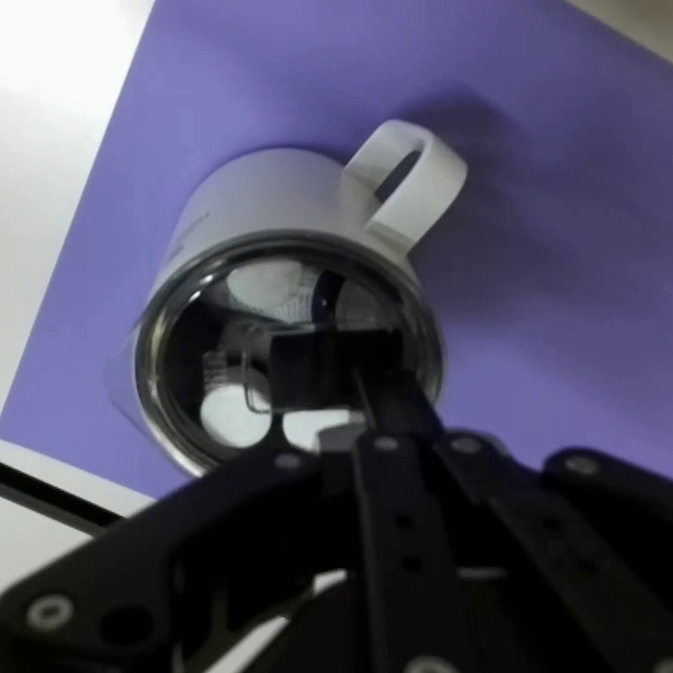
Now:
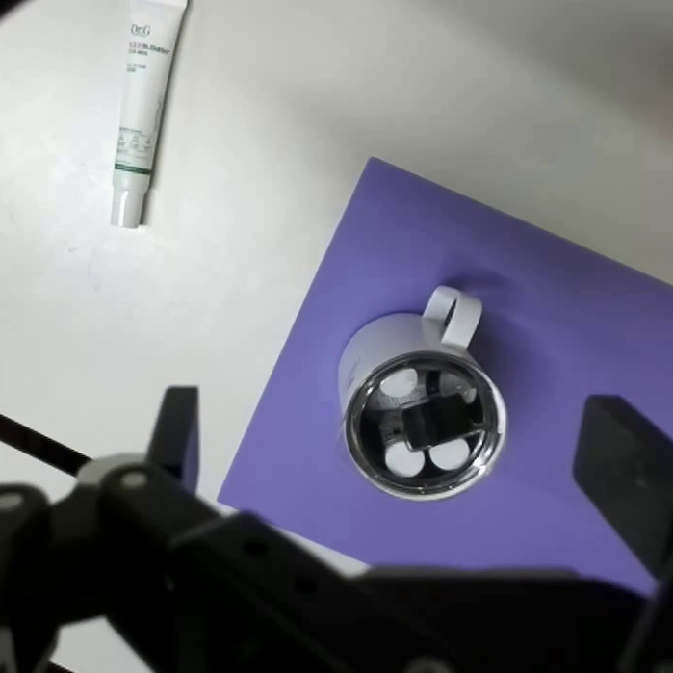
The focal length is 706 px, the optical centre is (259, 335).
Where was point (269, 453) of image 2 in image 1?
[73, 372]
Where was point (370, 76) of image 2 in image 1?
out of view
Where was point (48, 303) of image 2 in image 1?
out of view
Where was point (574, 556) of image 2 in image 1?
hidden
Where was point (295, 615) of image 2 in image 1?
on the gripper
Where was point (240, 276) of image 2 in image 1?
out of view
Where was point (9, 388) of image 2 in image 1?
out of view
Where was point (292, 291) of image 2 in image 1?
[95, 94]
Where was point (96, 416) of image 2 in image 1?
out of view
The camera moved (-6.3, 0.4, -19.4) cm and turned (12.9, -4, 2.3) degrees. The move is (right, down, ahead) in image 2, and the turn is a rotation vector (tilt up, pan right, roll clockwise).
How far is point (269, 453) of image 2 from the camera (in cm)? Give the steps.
In image 1: (73, 372)
Lens distortion: small
With the camera's turn undone = (73, 372) rotated by (-12.9, 4, -2.3) degrees = (124, 541)
Shift in x = 124 − 269 = -145 px
Pixels from centre = 124 − 259 = -135 px
Depth = (focal length × move right − pixels from centre × move ahead) ÷ shift = (706 × (-6.3) − (-135) × (-19.4)) ÷ (-145) = (-4447.8 − 2619) ÷ (-145) = -7066.8 ÷ (-145) = 48.7 cm
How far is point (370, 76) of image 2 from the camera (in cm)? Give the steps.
In image 1: out of view, so can't triangulate
Depth ≈ 42.2 cm
